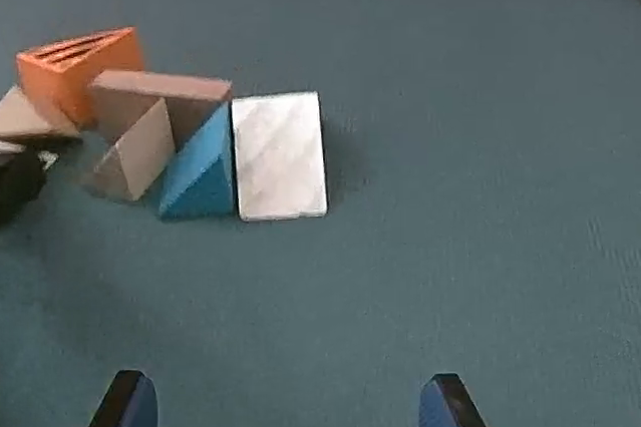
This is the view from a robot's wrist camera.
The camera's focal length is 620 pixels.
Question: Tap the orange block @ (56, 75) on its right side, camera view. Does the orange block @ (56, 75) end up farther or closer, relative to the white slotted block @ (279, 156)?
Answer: farther

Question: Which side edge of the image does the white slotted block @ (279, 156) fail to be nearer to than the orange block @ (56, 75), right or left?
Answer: left

